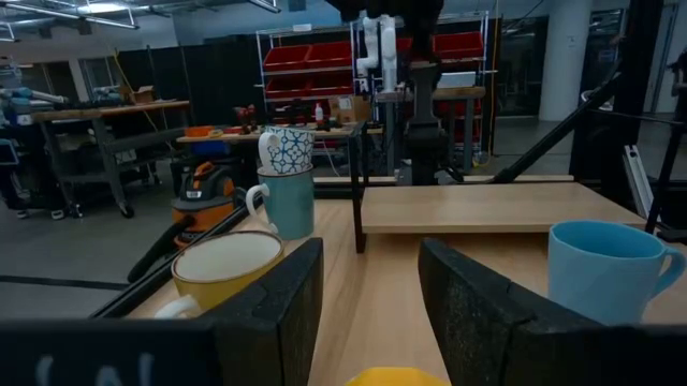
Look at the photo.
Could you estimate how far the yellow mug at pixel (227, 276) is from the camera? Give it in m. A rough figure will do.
0.3 m
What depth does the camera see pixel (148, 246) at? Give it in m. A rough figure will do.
3.2 m
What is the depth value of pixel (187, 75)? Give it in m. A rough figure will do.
4.5 m
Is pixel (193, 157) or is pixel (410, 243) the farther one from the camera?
pixel (193, 157)
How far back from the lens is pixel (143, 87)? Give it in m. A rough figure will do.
4.5 m
